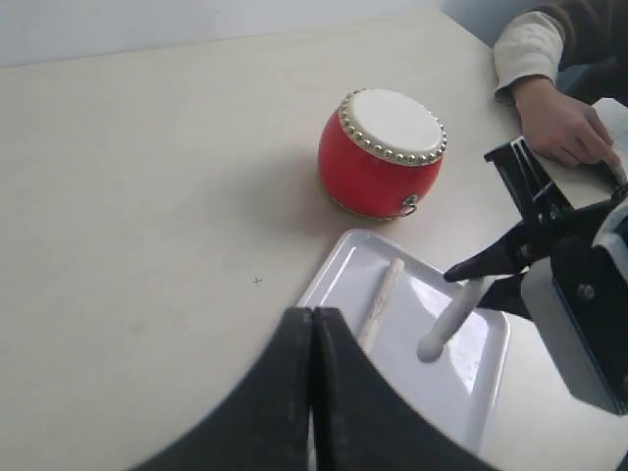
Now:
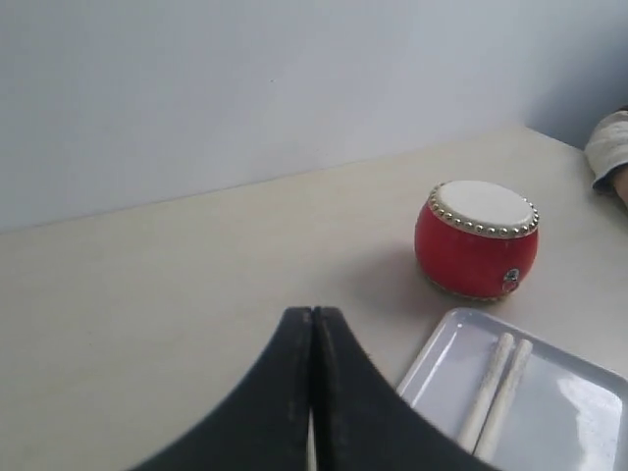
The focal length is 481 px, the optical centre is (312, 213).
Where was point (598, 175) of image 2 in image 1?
[501, 81]
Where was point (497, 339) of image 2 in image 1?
[389, 263]
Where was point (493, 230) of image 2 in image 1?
[401, 156]
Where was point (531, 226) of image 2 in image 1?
[438, 152]
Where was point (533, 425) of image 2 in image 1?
[410, 351]
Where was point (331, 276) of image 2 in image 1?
[225, 185]
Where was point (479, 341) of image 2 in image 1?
[371, 265]
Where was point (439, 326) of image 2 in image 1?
[334, 248]
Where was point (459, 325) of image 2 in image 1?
[354, 247]
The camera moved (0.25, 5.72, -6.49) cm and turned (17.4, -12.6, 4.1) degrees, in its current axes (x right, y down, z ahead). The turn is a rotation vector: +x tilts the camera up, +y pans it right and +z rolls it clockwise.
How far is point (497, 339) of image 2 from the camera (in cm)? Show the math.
Match in image 1: (389, 263)
Lens distortion: small
With the camera's turn undone = (389, 263) rotated by (-17.4, 12.6, -4.1) degrees = (526, 419)
Disparity in y = 419 - 339 = 80 px
Pixels from centre = 419 - 213 = 206 px
Depth = (focal length * move down - pixels from centre * move ahead) / disparity = (481 * 5.72 - 206 * (-6.49)) / 80 = (2751.32 - (-1336.94)) / 80 = 4088.26 / 80 = 51.1 cm
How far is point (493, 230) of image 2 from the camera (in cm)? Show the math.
Match in image 1: (401, 156)
Lens distortion: small
With the camera's turn undone = (401, 156) rotated by (-17.4, 12.6, -4.1) degrees = (520, 294)
Disparity in y = 294 - 230 = 64 px
Pixels from centre = 294 - 213 = 81 px
Depth = (focal length * move down - pixels from centre * move ahead) / disparity = (481 * 5.72 - 81 * (-6.49)) / 64 = (2751.32 - (-525.69)) / 64 = 3277.01 / 64 = 51.2 cm
